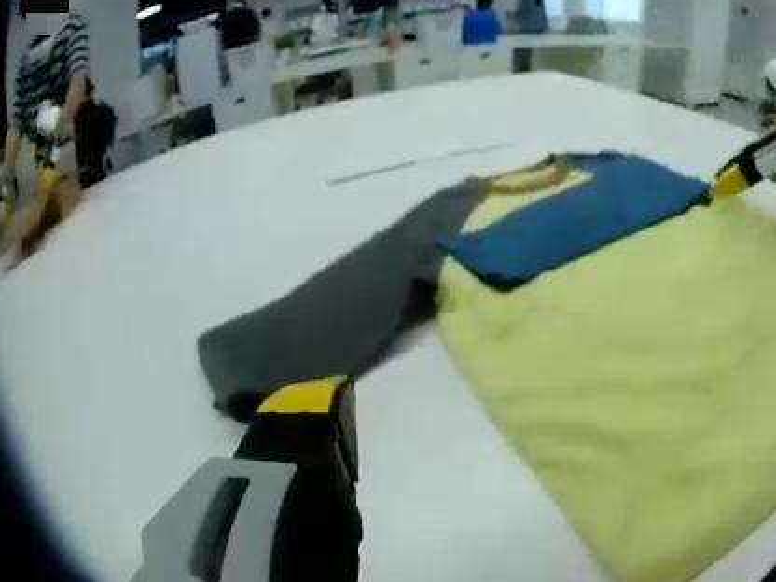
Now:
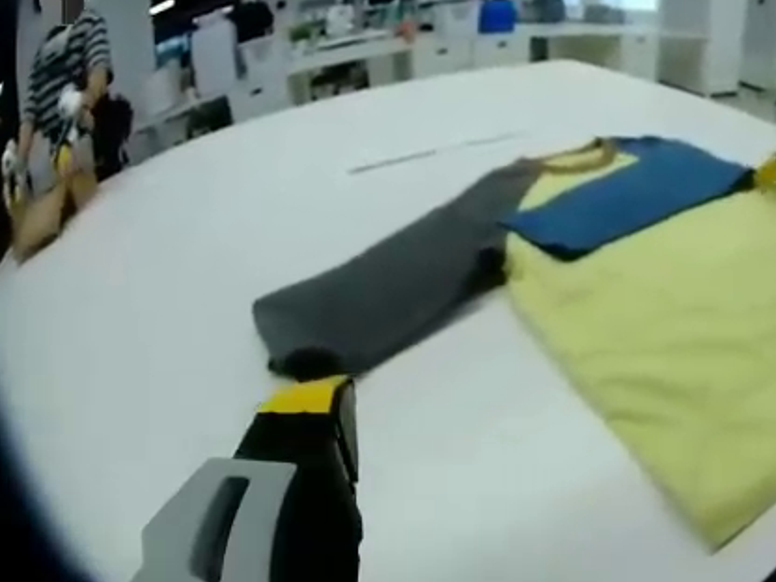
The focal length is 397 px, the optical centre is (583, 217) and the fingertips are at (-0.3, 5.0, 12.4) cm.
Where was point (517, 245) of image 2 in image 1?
[453, 273]
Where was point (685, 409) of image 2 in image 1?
[619, 457]
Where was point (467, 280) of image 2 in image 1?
[405, 310]
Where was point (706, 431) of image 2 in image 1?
[642, 482]
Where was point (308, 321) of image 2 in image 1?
[251, 357]
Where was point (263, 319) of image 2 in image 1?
[208, 355]
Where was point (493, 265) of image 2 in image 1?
[426, 295]
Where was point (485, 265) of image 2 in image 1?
[420, 295]
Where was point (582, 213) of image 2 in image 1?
[525, 237]
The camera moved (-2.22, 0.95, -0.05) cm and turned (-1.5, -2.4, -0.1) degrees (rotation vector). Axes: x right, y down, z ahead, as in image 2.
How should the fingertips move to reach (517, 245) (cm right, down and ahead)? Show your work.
Same point in image 1: (453, 273)
Lens distortion: too large to triangulate
Depth ≈ 32.3 cm
Right of the camera = (x - centre x) * depth / focal length = (517 - 583) * 32.3 / 397 = -5.4 cm
Down from the camera = (y - centre y) * depth / focal length = (245 - 217) * 32.3 / 397 = 2.3 cm
Offset = (right, down, depth) - fingertips = (-5.4, 2.3, 32.3) - (-0.3, 5.0, 12.4) = (-5.1, -2.7, 19.9) cm
Between the fingers? no
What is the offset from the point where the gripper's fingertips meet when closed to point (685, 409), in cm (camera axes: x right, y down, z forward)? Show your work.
Same point in image 1: (619, 457)
Lens distortion: too large to triangulate
Depth ≈ 19.9 cm
Right of the camera ≈ 5.7 cm
Down from the camera ≈ 10.8 cm
Offset = (right, down, depth) - fingertips = (5.7, 10.8, 19.9) - (-0.3, 5.0, 12.4) = (6.0, 5.8, 7.5) cm
Between the fingers? no
